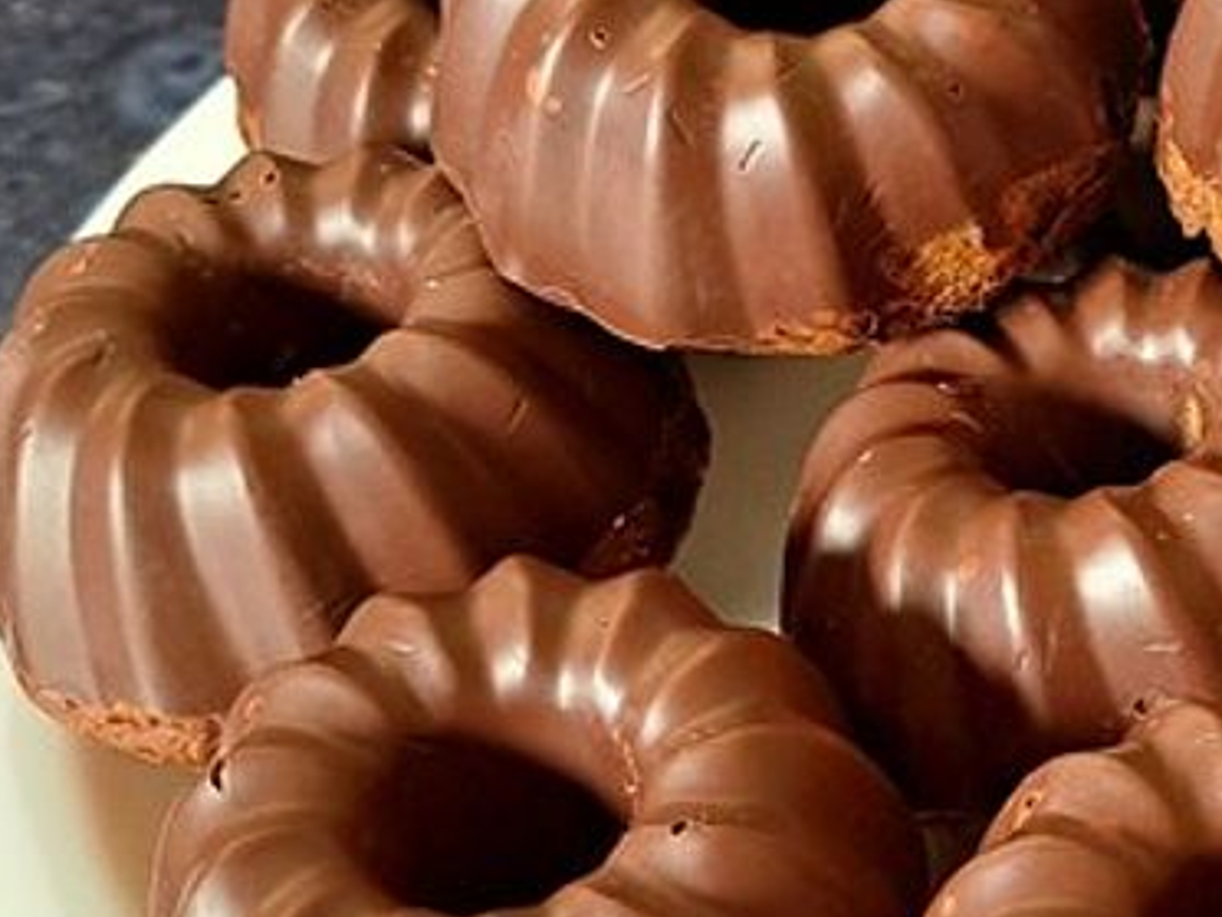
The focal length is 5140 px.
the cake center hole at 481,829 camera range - 51.7cm
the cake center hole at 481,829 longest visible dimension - 2.6cm
